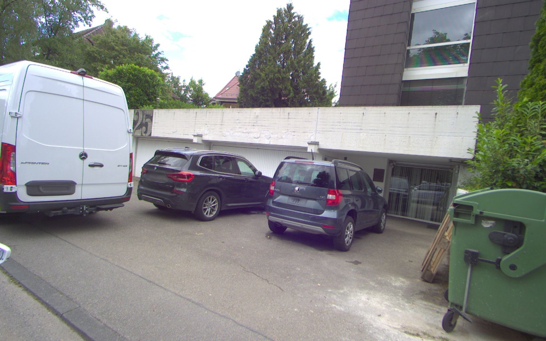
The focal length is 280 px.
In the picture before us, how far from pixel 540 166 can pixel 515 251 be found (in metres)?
1.82

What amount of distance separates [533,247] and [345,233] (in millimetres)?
2926

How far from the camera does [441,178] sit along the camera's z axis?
1002 centimetres

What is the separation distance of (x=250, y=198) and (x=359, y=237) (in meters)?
3.06

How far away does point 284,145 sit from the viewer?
32.8ft

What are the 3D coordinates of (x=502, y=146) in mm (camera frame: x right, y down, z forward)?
(2920, -386, 3584)

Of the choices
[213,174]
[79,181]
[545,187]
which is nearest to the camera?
[545,187]

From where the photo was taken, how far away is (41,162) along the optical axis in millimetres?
4245

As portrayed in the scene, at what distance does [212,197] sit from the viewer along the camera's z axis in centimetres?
672

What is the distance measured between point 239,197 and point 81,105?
396cm

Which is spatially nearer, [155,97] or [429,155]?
[429,155]

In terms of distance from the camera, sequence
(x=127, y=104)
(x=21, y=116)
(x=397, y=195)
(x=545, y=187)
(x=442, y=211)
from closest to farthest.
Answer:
1. (x=545, y=187)
2. (x=21, y=116)
3. (x=127, y=104)
4. (x=442, y=211)
5. (x=397, y=195)

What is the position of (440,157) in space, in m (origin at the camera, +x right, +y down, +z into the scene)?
(4.46, -0.54, 7.51)

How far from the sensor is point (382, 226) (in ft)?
24.5

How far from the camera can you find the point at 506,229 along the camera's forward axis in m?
2.53

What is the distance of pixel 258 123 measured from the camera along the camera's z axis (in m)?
10.6

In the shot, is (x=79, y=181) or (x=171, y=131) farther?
(x=171, y=131)

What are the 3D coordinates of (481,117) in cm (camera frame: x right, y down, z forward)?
(311, -88, 421)

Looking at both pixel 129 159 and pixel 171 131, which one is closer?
pixel 129 159

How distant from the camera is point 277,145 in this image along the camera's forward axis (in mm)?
10131

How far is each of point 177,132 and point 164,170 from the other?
720cm

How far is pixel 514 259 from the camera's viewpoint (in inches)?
95.6

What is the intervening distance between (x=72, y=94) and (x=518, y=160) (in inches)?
259
